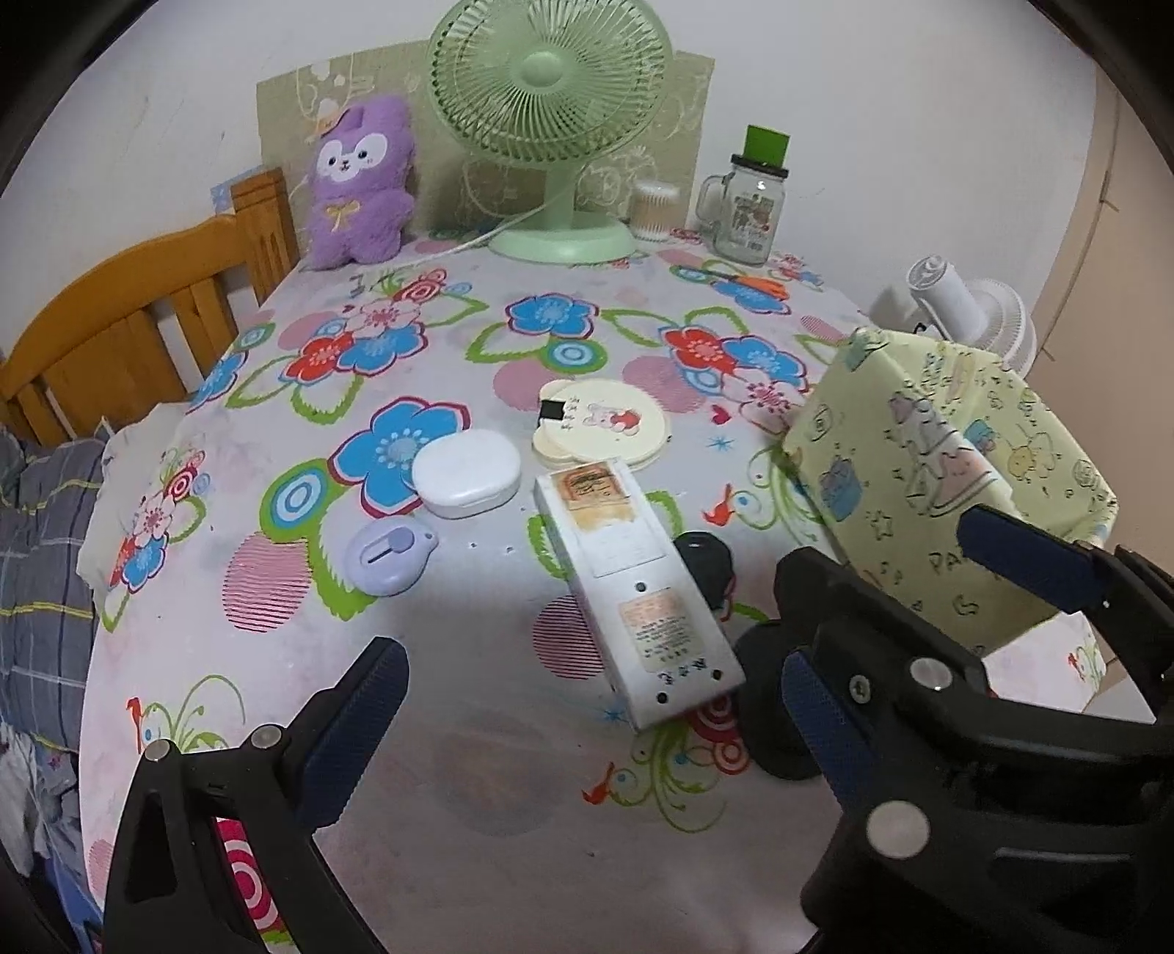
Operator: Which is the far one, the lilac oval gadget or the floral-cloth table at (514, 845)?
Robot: lilac oval gadget
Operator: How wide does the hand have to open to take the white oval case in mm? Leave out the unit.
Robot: 53
